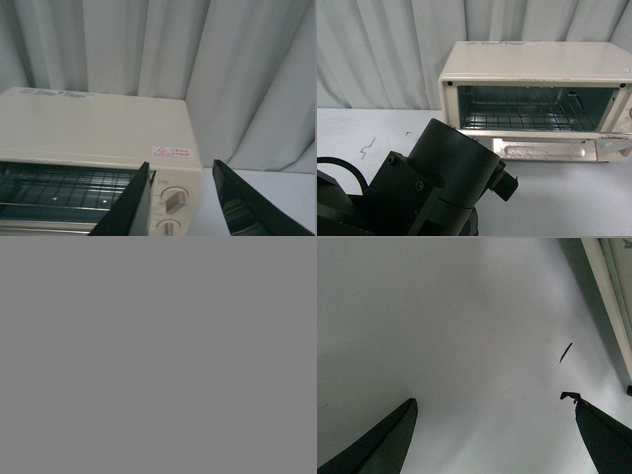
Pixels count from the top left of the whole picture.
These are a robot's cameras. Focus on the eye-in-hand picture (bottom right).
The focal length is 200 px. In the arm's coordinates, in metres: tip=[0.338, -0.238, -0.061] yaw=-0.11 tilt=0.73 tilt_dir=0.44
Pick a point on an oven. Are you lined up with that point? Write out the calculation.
Oven: at (612, 302)
Going straight down, the gripper lands at: (468, 389)
Offset right in the image ≈ 0.096 m
Offset up in the image ≈ 0.057 m
Image right, in the arm's axes = (cos(yaw), sin(yaw)) = (cos(-0.11), sin(-0.11)) = (0.994, -0.110)
Image up, in the arm's axes = (-sin(yaw), cos(yaw)) = (0.110, 0.994)
Move = offset right * image right + offset up * image up = 0.096 * (0.994, -0.110) + 0.057 * (0.110, 0.994) = (0.102, 0.046) m
Target = tip + move = (0.338, -0.238) + (0.102, 0.046) = (0.440, -0.192) m
Distance to move = sqrt(0.102^2 + 0.046^2) = 0.112 m
Lined up (within 0.02 m)? 0.112 >= 0.02, so no
